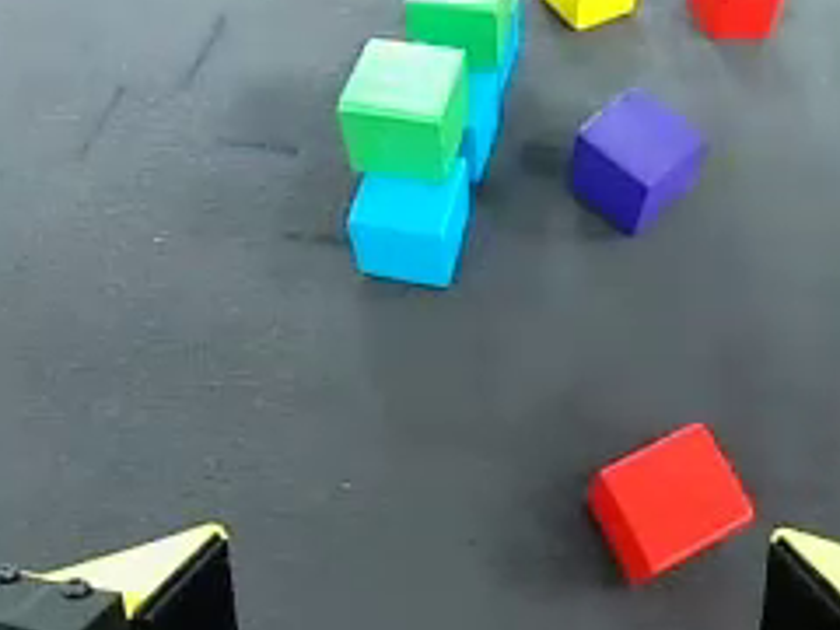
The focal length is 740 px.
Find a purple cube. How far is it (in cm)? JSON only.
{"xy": [638, 152], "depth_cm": 22.7}
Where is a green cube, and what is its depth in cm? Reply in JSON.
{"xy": [404, 106], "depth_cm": 19.8}
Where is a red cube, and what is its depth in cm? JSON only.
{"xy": [659, 502], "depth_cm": 17.3}
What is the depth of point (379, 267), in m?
0.232
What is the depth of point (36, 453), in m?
0.204
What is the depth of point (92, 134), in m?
0.272
